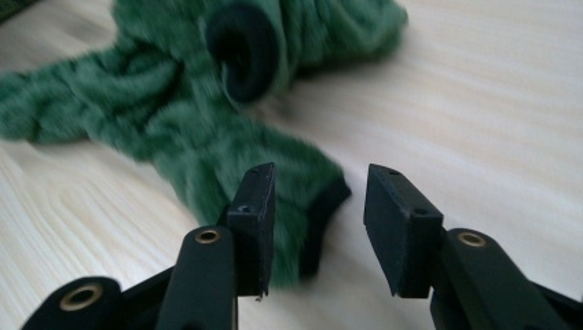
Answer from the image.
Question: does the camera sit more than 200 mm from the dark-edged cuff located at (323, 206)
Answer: no

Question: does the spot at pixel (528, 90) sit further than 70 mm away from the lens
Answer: yes

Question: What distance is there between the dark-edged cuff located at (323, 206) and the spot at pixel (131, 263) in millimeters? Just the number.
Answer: 104

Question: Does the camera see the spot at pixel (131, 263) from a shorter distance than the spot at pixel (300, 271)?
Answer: no

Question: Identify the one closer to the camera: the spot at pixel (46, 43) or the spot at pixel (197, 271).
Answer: spot at pixel (197, 271)

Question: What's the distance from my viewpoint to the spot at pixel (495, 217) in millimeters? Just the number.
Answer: 134

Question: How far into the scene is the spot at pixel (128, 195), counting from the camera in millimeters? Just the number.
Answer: 172

